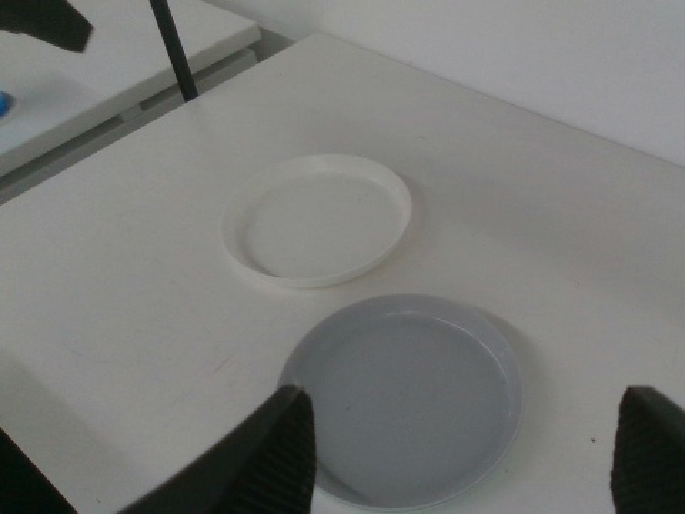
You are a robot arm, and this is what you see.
Where does the grey bowl located at (404, 393) sit, left or right, with respect to the gripper? Answer: left
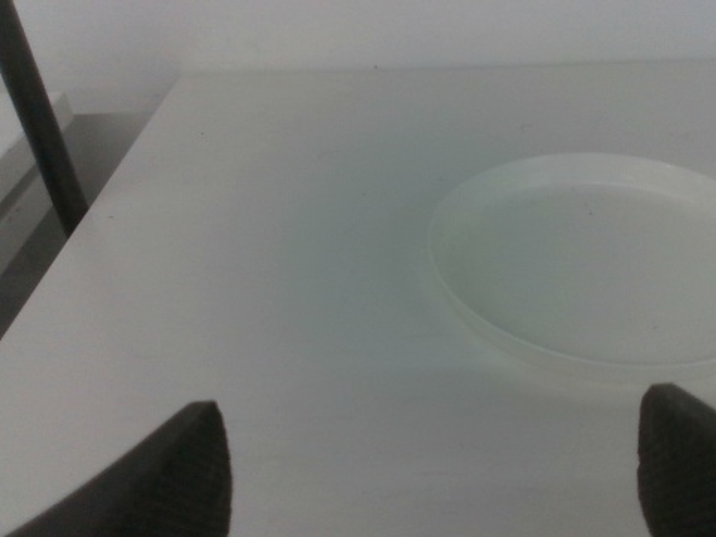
Where does the dark slanted pole sit, left or right, with respect to the gripper? Answer: left
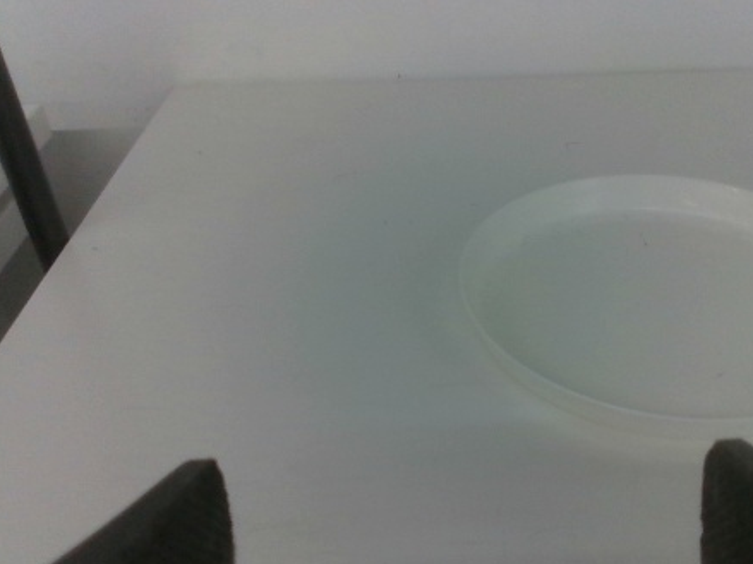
Where does the dark post located at (2, 127) sit, left or right, with respect to the gripper? Answer: left
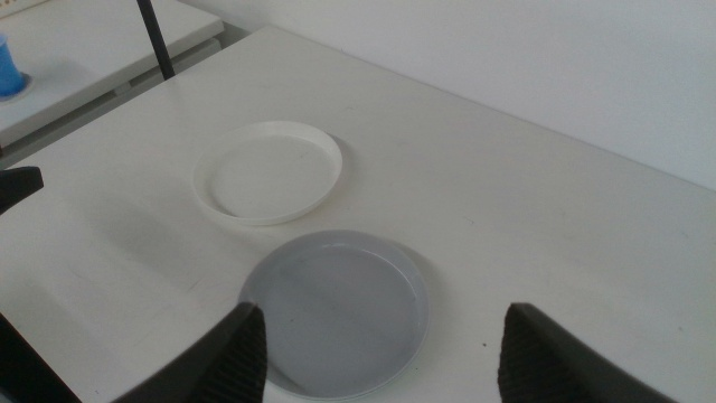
Where does the grey dish located at (336, 311) sit, left or right, with respect to the gripper? Answer: left
